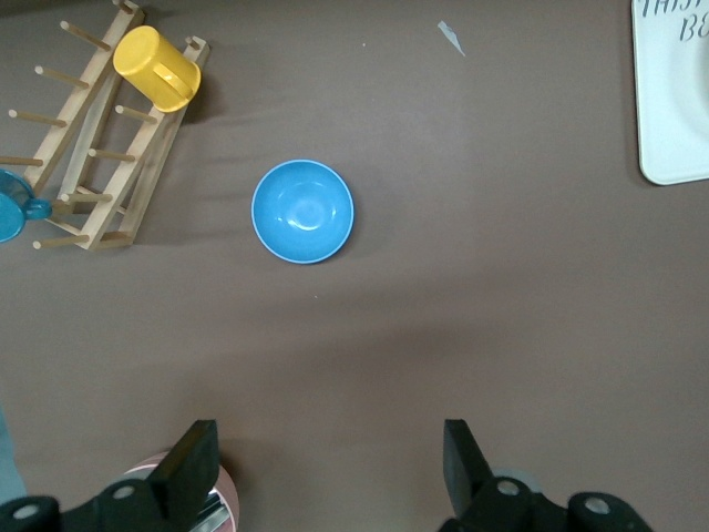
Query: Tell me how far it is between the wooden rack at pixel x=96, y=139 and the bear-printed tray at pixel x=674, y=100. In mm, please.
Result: 786 mm
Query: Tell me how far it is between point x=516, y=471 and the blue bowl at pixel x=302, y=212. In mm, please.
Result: 508 mm
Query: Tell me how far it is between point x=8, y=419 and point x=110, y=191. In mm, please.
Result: 447 mm
